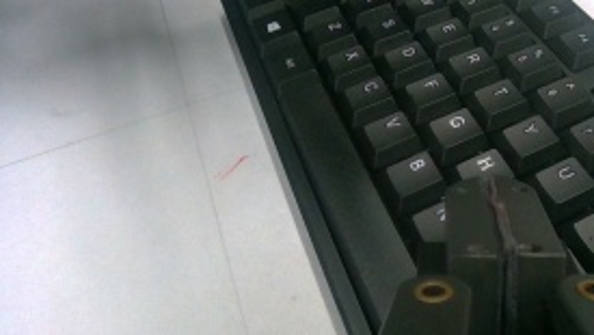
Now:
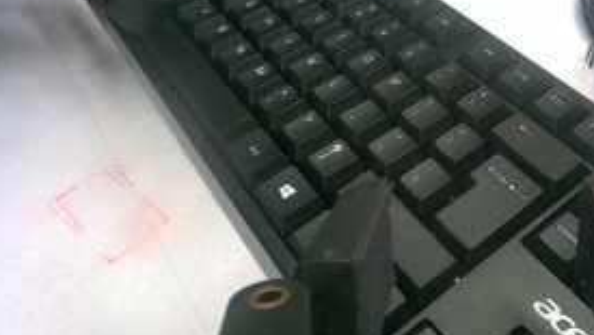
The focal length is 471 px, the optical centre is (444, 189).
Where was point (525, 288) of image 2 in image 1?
out of view
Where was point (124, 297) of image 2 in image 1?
out of view
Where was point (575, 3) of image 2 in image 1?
out of view
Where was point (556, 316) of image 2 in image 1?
out of view
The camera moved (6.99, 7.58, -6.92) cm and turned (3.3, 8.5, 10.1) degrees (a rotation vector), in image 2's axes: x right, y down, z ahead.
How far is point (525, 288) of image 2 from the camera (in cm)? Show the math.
Same point in image 1: out of view, so can't triangulate
Depth by eye ~ 13.9 cm
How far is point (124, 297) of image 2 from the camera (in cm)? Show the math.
Same point in image 1: out of view, so can't triangulate
Depth by eye ~ 15.5 cm
